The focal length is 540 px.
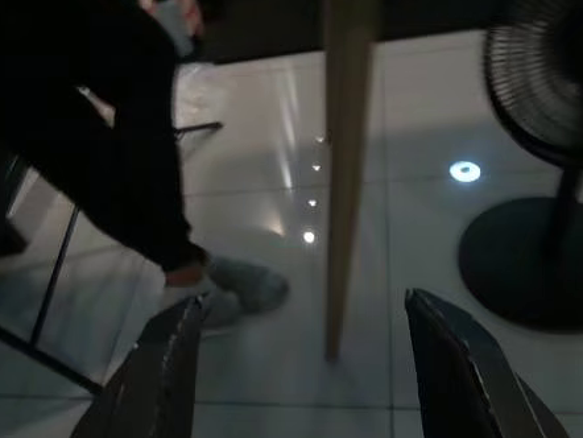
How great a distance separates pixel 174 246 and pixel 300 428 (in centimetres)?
35.2

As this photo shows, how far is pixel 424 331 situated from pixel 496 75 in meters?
0.703

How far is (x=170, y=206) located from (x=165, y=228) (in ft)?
0.125

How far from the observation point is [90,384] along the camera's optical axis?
2.982ft

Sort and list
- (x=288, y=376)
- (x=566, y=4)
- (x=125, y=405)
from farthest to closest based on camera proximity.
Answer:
1. (x=288, y=376)
2. (x=566, y=4)
3. (x=125, y=405)

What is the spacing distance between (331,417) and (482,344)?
2.668 feet

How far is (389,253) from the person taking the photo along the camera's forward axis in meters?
1.055

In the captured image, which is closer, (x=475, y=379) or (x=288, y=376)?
(x=475, y=379)

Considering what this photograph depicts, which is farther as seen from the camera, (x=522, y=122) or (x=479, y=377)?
(x=522, y=122)

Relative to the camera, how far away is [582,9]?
66.1 centimetres

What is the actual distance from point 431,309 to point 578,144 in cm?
70.1

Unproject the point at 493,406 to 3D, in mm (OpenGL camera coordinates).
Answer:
(27, -26, -74)

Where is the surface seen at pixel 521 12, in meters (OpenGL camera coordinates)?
(0.276, 0.248, -0.677)

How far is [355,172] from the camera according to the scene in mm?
663

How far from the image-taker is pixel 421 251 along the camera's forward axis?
3.424 feet

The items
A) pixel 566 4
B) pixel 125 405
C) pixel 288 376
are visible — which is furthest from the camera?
pixel 288 376

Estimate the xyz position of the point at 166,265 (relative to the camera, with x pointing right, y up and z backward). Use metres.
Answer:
(-0.209, -0.079, -0.901)

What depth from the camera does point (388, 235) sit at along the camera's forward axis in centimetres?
109.0

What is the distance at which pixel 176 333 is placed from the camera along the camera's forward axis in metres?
0.090

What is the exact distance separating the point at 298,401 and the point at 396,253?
0.349 meters

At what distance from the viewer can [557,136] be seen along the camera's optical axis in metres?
0.709

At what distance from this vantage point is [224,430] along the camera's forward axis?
2.789 feet

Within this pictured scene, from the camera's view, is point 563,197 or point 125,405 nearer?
point 125,405
